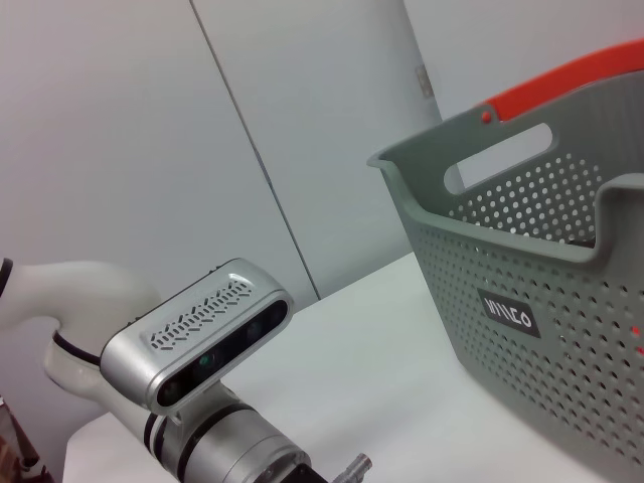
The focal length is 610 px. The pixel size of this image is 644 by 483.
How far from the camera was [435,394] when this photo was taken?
1.688 ft

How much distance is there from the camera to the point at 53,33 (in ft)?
2.38

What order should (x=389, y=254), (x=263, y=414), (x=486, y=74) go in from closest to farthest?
1. (x=263, y=414)
2. (x=486, y=74)
3. (x=389, y=254)

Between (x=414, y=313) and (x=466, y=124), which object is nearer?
(x=466, y=124)

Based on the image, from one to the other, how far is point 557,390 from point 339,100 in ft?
1.90

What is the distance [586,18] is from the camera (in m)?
0.57

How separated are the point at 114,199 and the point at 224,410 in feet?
1.65

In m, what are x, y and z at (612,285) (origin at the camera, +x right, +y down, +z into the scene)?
(0.121, 0.018, 0.261)

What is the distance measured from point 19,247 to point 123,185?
0.468ft

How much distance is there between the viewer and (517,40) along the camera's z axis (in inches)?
26.34

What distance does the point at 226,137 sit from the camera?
31.77 inches

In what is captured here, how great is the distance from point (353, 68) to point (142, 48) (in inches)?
10.92

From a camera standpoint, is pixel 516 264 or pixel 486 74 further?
pixel 486 74

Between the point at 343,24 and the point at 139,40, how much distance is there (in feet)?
0.88

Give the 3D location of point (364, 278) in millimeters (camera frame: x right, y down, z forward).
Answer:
(51, 49, 854)

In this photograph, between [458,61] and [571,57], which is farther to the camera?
[458,61]

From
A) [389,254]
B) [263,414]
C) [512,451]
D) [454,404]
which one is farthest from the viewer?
[389,254]

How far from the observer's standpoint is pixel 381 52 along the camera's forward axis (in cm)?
85.0

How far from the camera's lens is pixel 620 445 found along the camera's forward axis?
1.035ft

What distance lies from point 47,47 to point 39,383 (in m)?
0.41

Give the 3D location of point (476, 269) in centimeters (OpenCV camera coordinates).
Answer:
(9.1, 1.6, 37.7)

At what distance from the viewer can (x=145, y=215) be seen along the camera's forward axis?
2.595 feet

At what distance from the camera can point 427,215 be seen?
0.41m
